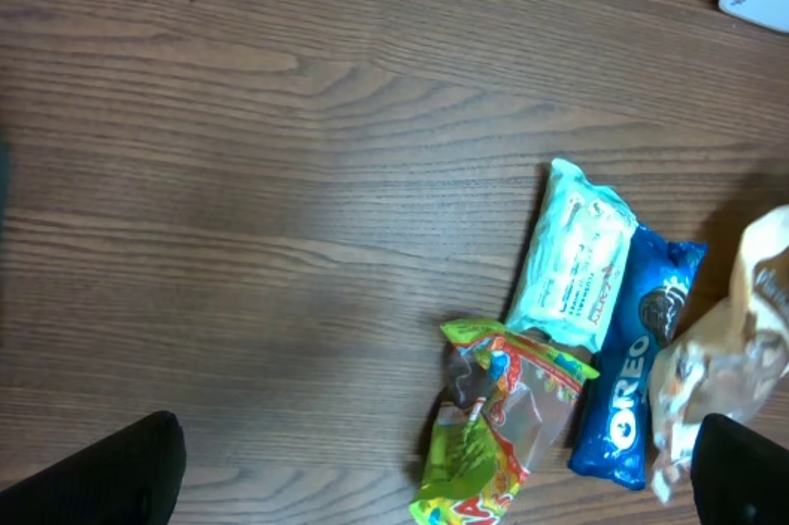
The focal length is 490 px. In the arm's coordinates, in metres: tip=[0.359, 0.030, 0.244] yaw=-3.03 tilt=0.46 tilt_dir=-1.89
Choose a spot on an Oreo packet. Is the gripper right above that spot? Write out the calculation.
Oreo packet: pixel (662, 263)
Going straight down, the gripper lands at: (356, 303)
Offset right in the picture: about 0.213 m
Offset up in the picture: about 0.031 m
Picture right, in the arm's axes = (cos(yaw), sin(yaw)) = (cos(-3.03), sin(-3.03)) = (-0.994, -0.111)
Picture up, in the arm's axes = (-sin(yaw), cos(yaw)) = (0.111, -0.994)
Move = offset right * picture right + offset up * picture up = 0.213 * (-0.994, -0.111) + 0.031 * (0.111, -0.994) = (-0.208, -0.054) m
Goal = tip + move = (0.359, 0.030) + (-0.208, -0.054) = (0.151, -0.024) m
Length of the move = sqrt((-0.208)^2 + (-0.054)^2) = 0.215 m
Lined up (within 0.02 m)? 0.215 >= 0.02, so no
